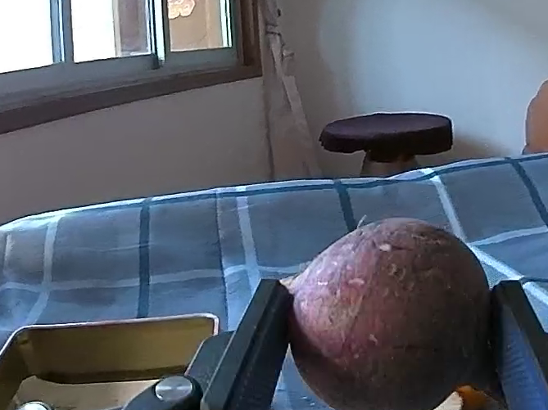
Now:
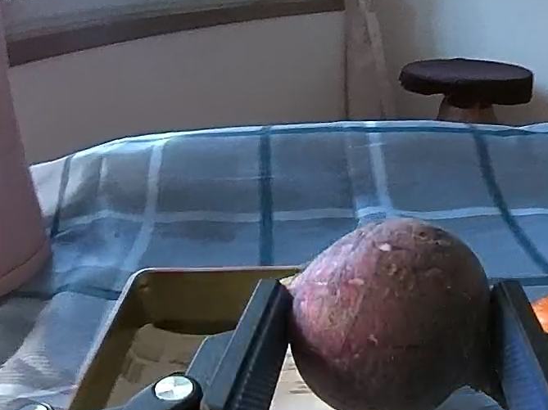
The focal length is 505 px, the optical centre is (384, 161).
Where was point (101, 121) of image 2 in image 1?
[28, 201]
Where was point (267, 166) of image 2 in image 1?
[146, 235]
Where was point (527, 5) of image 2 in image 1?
[441, 53]
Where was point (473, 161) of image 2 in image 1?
[338, 215]
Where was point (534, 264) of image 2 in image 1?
hidden
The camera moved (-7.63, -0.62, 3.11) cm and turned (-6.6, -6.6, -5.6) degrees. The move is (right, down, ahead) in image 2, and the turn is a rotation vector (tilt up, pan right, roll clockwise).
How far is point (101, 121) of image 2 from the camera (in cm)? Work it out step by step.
In image 1: (28, 201)
Lens distortion: too large to triangulate
Depth by eye ≈ 118.3 cm
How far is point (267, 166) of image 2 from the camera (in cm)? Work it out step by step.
In image 1: (146, 235)
Lens distortion: too large to triangulate
Depth by eye ≈ 44.2 cm
